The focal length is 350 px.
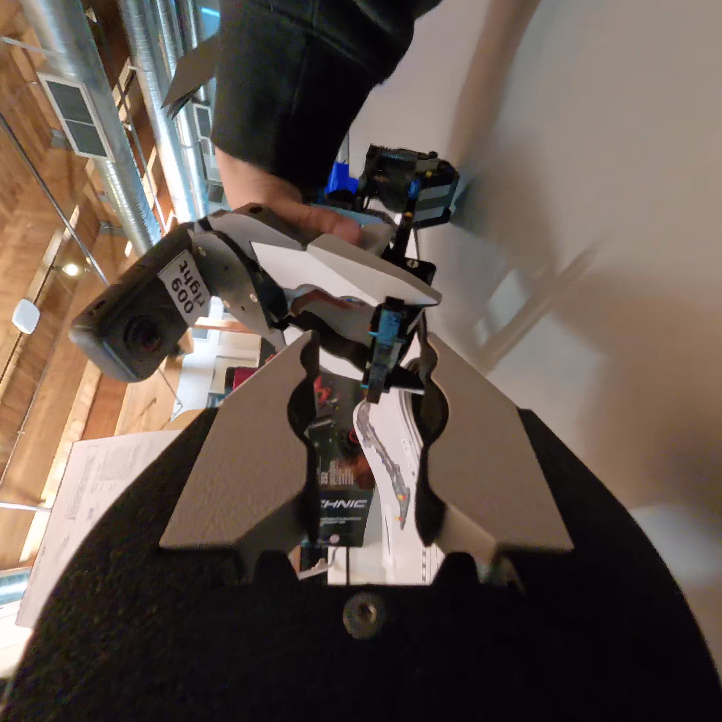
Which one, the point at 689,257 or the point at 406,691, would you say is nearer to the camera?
the point at 406,691

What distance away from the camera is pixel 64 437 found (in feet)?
13.710

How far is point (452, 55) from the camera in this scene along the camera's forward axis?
0.952 ft

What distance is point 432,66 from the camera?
0.333 metres

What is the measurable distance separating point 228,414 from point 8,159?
495.7cm

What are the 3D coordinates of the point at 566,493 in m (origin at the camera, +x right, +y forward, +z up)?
(0.042, 0.070, -0.027)

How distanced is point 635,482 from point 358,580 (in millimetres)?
408

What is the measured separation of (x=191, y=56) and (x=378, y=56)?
1.343 meters

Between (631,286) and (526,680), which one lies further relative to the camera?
(631,286)

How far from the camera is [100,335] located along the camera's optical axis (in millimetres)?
176

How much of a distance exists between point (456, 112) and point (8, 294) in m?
4.286

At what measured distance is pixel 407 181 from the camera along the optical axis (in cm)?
21.9

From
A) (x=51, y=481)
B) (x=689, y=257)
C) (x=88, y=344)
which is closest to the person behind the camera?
(x=689, y=257)

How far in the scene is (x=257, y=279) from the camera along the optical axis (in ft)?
0.684

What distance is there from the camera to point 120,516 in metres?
0.067

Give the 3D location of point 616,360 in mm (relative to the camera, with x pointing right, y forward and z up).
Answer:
(89, 121, 0)

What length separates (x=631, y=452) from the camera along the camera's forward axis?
11.2 centimetres

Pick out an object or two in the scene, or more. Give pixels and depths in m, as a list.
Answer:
- larger dark lego model [407,180]: 0.219 m
- white table [630,134]: 0.125 m
- instruction booklet [384,453]: 0.319 m
- black lego assembly [382,352]: 0.161 m
